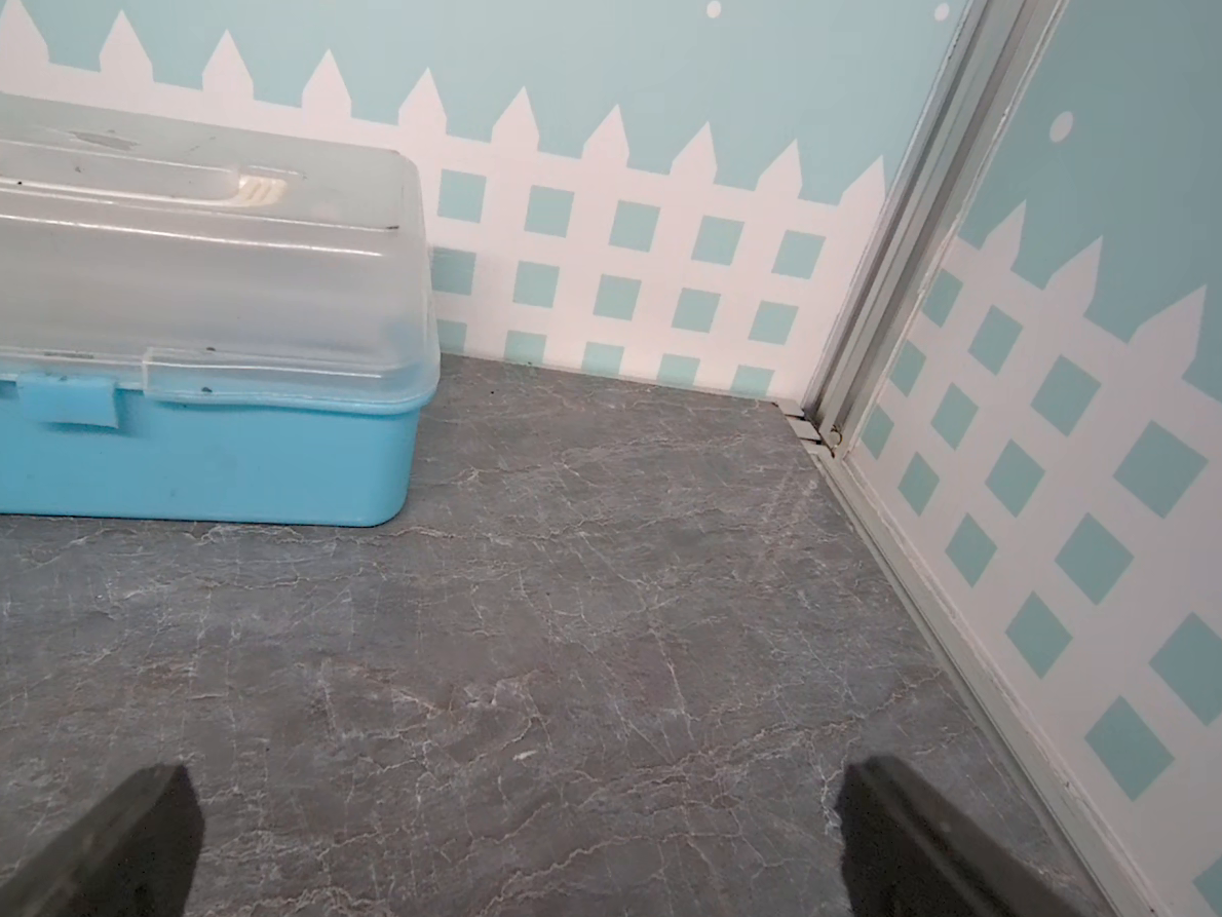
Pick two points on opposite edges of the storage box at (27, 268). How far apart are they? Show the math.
Actual size ≈ 17.7 cm
Edge pixels: (19, 512), (34, 101)
Size in pixels = √((34 - 19)² + (512 - 101)²) = 411 px
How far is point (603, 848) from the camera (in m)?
0.223
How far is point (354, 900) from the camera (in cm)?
19.9
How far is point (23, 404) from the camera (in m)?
0.266
